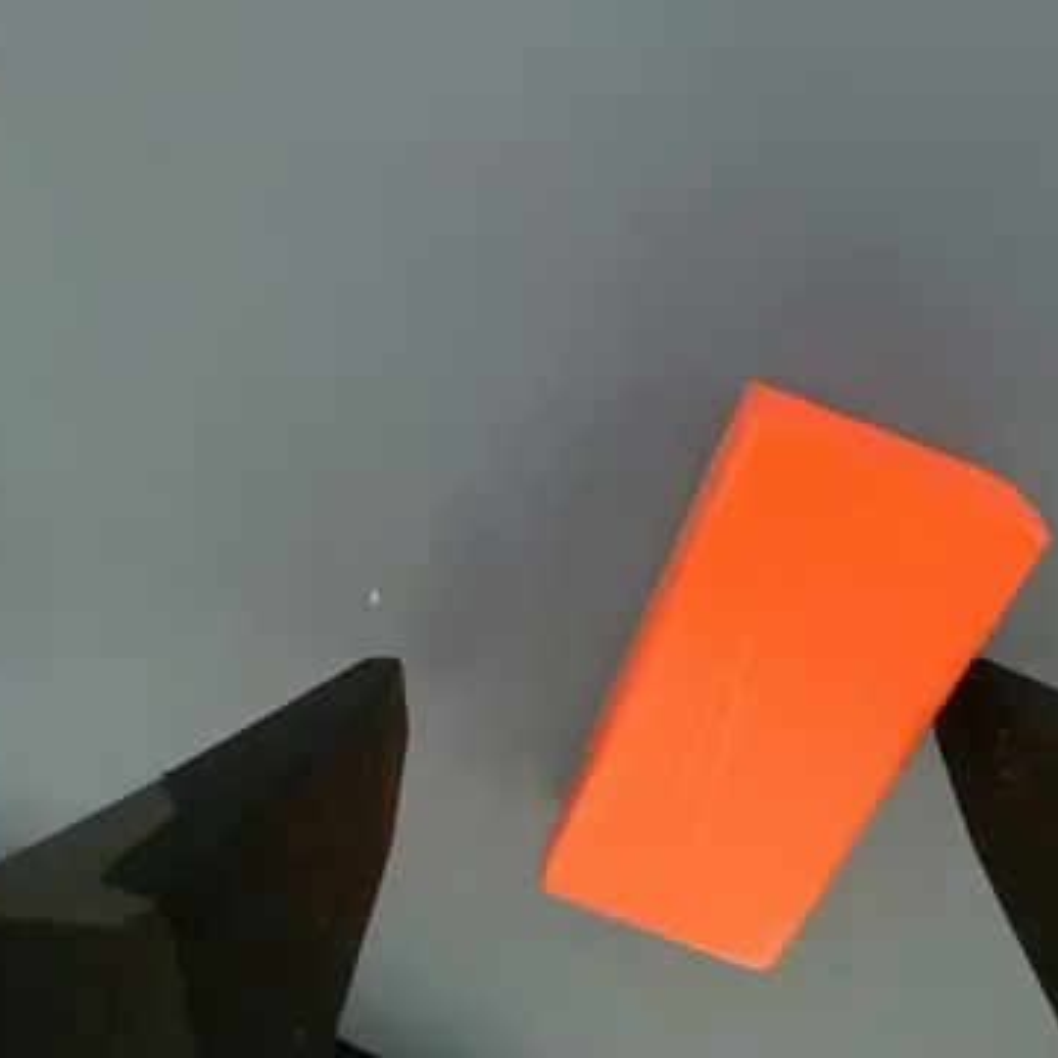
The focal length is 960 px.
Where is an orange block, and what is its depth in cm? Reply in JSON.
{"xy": [859, 545], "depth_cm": 9.6}
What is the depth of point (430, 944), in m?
0.168
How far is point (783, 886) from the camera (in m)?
0.113
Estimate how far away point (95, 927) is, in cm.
5.2
